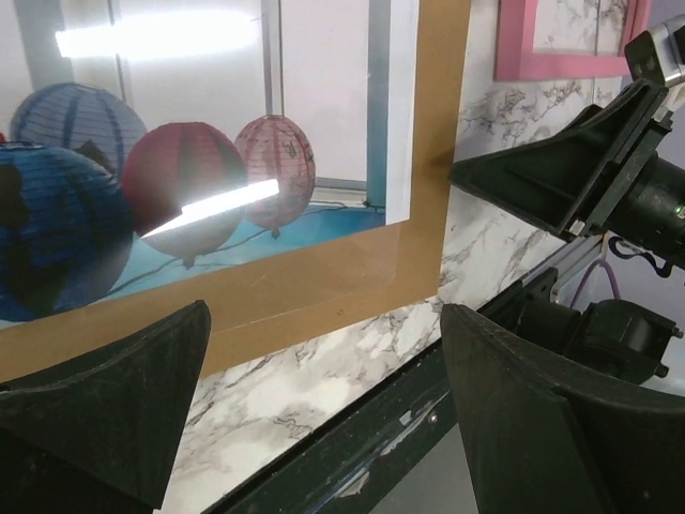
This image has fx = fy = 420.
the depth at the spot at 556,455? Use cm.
7.1

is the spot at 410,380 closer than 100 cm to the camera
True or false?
True.

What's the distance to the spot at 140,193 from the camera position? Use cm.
18.2

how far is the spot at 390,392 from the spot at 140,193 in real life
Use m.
0.270

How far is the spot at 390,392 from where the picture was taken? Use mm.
370

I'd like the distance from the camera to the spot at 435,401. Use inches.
16.9

